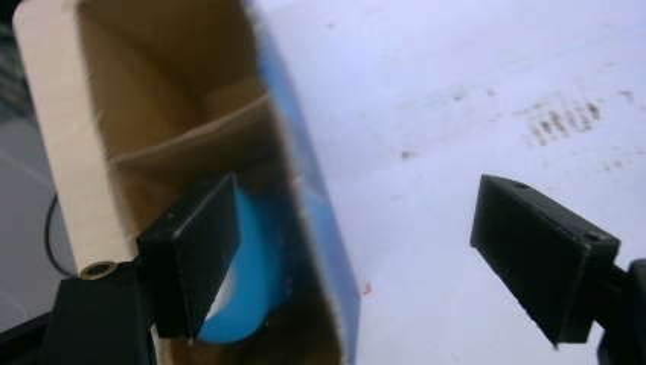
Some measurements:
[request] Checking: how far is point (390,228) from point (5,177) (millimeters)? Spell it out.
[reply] one thousand three hundred seventy-one millimetres
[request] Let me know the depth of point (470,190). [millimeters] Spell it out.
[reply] three hundred fifteen millimetres
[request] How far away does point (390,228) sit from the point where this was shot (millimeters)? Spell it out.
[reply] three hundred twenty millimetres
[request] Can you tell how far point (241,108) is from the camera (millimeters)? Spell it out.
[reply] three hundred forty-two millimetres
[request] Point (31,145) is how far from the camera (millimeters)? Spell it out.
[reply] one thousand ninety-three millimetres
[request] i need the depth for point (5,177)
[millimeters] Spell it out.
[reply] one thousand ninety-seven millimetres
